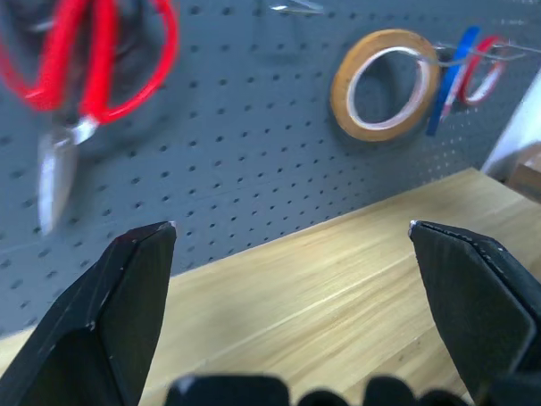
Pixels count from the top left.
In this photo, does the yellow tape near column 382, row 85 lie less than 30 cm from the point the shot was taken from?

no

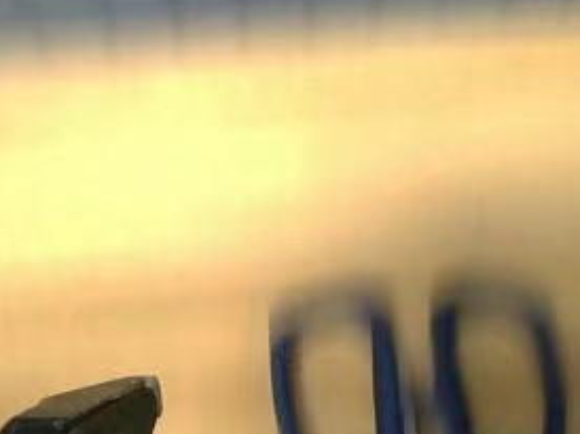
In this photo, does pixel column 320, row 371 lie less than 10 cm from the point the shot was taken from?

no

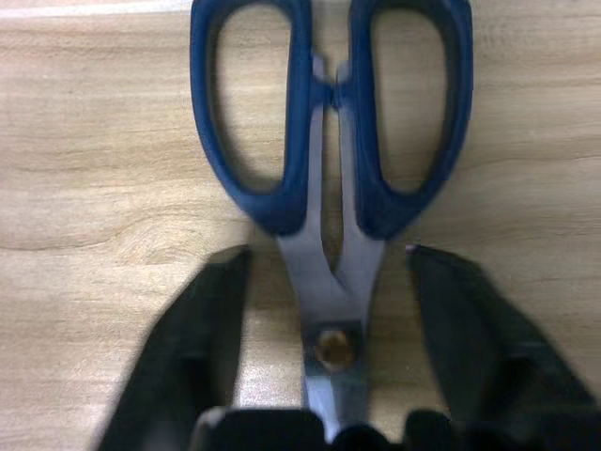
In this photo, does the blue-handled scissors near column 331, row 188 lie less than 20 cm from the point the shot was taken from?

yes

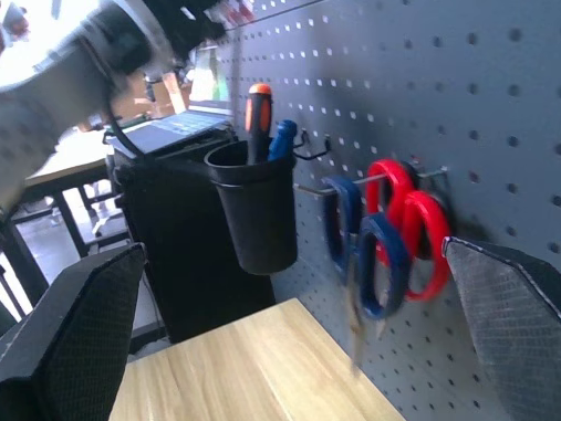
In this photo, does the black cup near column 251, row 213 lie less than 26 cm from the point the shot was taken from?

no

